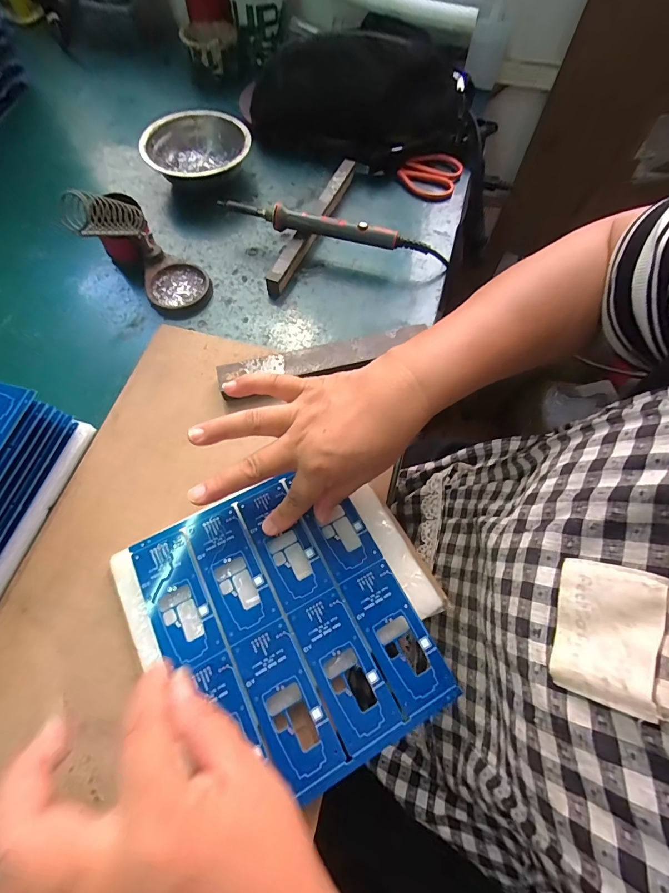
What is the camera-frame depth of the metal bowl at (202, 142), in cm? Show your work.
Edges: (138, 147), (251, 147)
True span parallel to the image plane: about 14.1 cm
Apparent span = 251 - 138 = 113 px
Focal length: about 380 px
Depth = focal length * true span / apparent span = 380 * 14.1 / 113 = 47.4 cm
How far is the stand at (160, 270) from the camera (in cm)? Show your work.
Edges: (72, 189), (201, 309)
True span parallel to the image plane: about 17.6 cm
Apparent span = sqrt((201 - 72)^2 + (309 - 189)^2) = 176 px
Depth = focal length * true span / apparent span = 380 * 17.6 / 176 = 38.0 cm
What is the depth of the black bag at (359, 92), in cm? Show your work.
Edges: (252, 89), (468, 128)
True span parallel to the image plane: about 26.6 cm
Apparent span = sqrt((468 - 252)^2 + (128 - 89)^2) = 219 px
Depth = focal length * true span / apparent span = 380 * 26.6 / 219 = 46.2 cm
